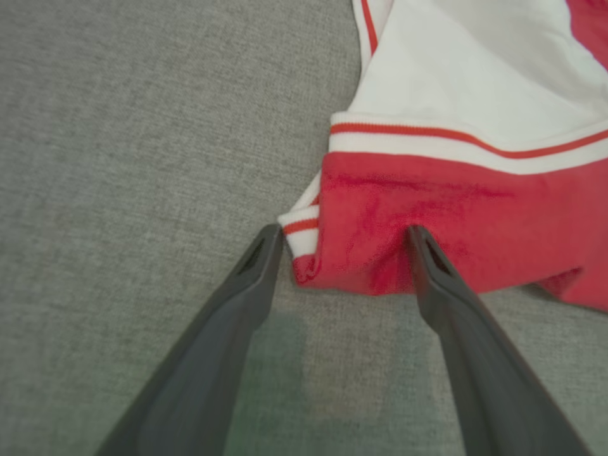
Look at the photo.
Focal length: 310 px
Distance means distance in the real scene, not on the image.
Q: Tell me how far it is between pixel (553, 177) and pixel (50, 189). Roughly is fine. Tell me briefly.
A: ~176 millimetres
Q: What is the direct line distance between pixel (270, 429) and pixel (356, 220)? Roughly is fine. Tell me briefly.
A: They're about 65 millimetres apart.
Q: As seen in the photo, which lies farther from the camera: pixel (270, 429) or pixel (553, 177)? Tell me briefly.
A: The more distant is pixel (553, 177).
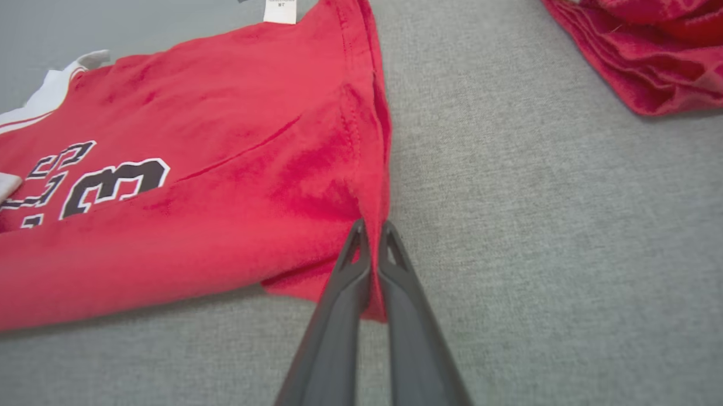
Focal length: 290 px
Q: Tell me how far it is between pixel (627, 373) and pixel (646, 26). Roughly is fine. Tell me briefly.
A: ~163 millimetres
Q: What is the direct line distance between pixel (634, 48) and pixel (672, 349)? Roughly is fine. Tell me briefly.
A: They're about 137 millimetres apart.
Q: As seen in the photo, which lies farther from the camera: pixel (419, 330) or pixel (672, 349)? Tell me briefly.
A: The more distant is pixel (672, 349).
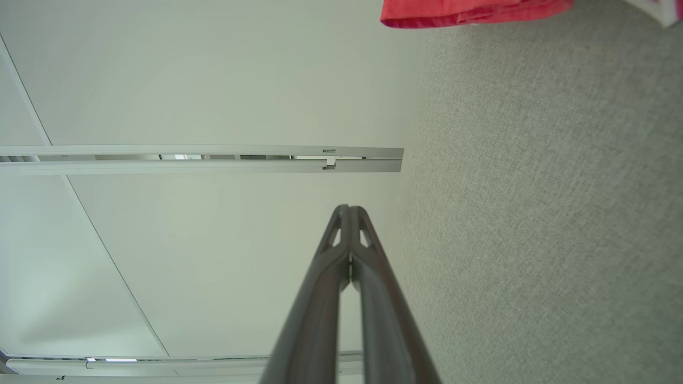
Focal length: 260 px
Q: Tell me how far it is between pixel (570, 175) and pixel (140, 217). Roughly is fine. Tell me briefly.
A: ~798 millimetres
Q: What is the direct line distance between pixel (182, 96) and pixel (523, 343)? Roughly is fine. Tell me briefly.
A: They're about 614 millimetres apart.
Q: As seen in the photo, which lies farther from the camera: pixel (581, 272) or pixel (140, 217)? Tell me briefly.
A: The more distant is pixel (140, 217).
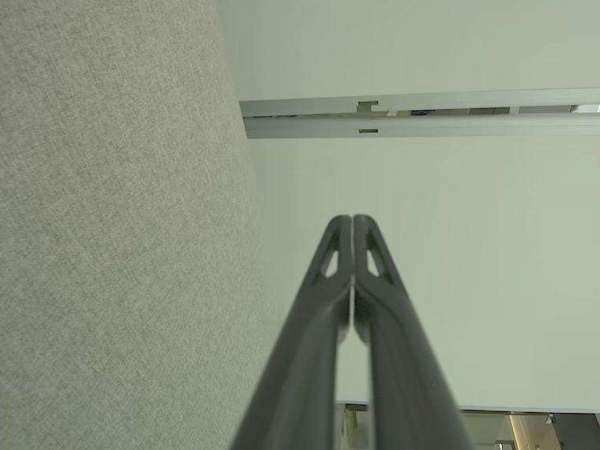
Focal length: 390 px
Q: Tell me how far it is between pixel (457, 153) and pixel (189, 223). Roughly is fine. Tell me briefly.
A: ~552 millimetres
Q: What is the direct line distance between pixel (596, 196) and pixel (581, 307)? Roughly is fine. Tell me briefly.
A: They're about 300 millimetres apart.
Q: As seen in the photo, which lies farther from the camera: pixel (457, 153) or pixel (496, 25)? Tell me briefly.
A: The more distant is pixel (457, 153).
